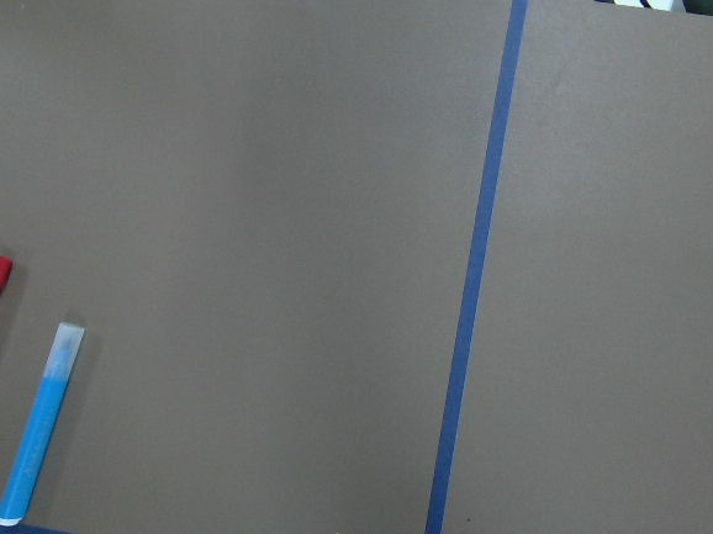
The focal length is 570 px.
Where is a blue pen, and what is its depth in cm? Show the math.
Location: (64, 350)
Endpoints: (7, 525), (73, 326)
Apparent span = sqrt((73 - 7)^2 + (525 - 326)^2) = 210 px
Physical span ≈ 13.2 cm
Depth = focal length * physical span / apparent span = 570 * 13.2 / 210 = 35.8 cm
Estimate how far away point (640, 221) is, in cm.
36.7
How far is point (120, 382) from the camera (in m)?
0.374
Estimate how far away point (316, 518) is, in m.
0.363
